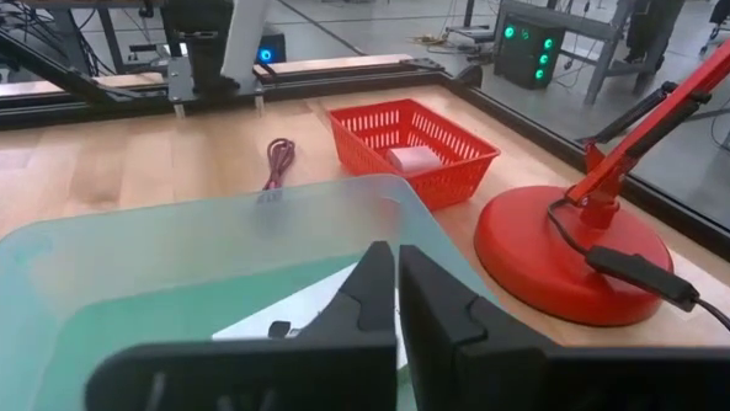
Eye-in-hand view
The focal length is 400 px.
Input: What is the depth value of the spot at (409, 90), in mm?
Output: 682 millimetres
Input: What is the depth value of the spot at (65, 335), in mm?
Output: 259 millimetres
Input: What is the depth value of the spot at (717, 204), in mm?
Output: 2028 millimetres
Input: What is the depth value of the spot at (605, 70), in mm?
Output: 3202 millimetres
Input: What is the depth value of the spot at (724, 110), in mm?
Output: 2900 millimetres
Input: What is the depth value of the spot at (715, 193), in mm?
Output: 2119 millimetres
